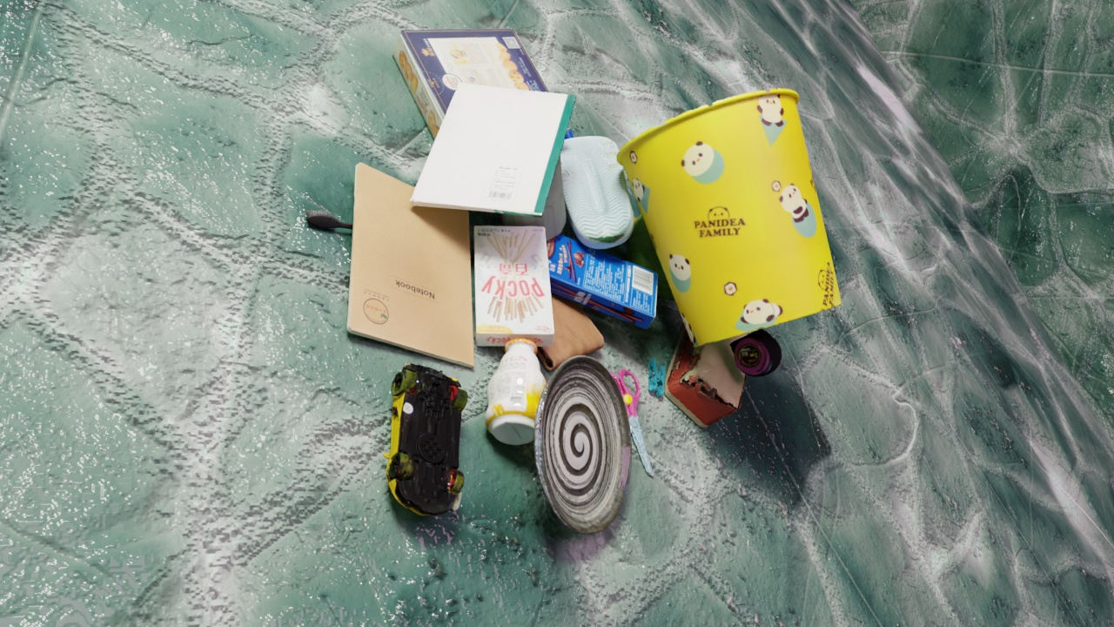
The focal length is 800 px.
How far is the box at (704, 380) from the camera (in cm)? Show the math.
Opposite edges: (704, 345), (704, 428)
Physical size across the view ≈ 11.1 cm
Size in the image = 428 − 345 = 83 px
Distance = focal length × physical size / size in the image = 800 × 11.1 / 83 = 107.0 cm
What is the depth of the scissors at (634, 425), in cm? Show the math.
Opposite edges: (622, 368), (653, 475)
Physical size across the view ≈ 13.1 cm
Size in the image = √((653 − 622)² + (475 − 368)²) = 111 px
Distance = focal length × physical size / size in the image = 800 × 13.1 / 111 = 94.4 cm
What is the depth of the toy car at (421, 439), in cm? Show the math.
Opposite edges: (427, 366), (420, 515)
Physical size across the view ≈ 13.5 cm
Size in the image = √((427 − 420)² + (515 − 366)²) = 149 px
Distance = focal length × physical size / size in the image = 800 × 13.5 / 149 = 72.5 cm
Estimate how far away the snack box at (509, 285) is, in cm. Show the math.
Opposite edges: (502, 225), (503, 345)
Physical size across the view ≈ 13.6 cm
Size in the image = √((503 − 502)² + (345 − 225)²) = 120 px
Distance = focal length × physical size / size in the image = 800 × 13.6 / 120 = 90.7 cm
